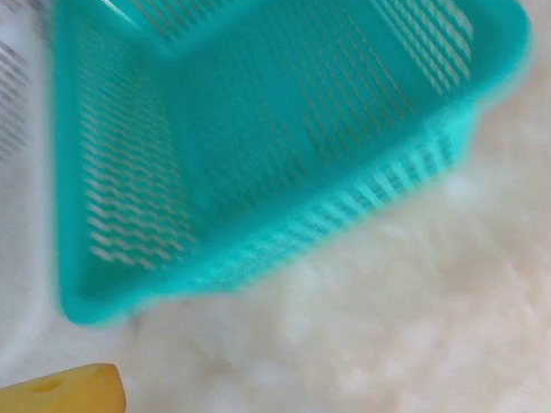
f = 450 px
the teal basket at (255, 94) forward offset from the gripper tips along the gripper's axis - 12.5 inches
TCP lateral offset to the teal basket - Left 2.8 inches
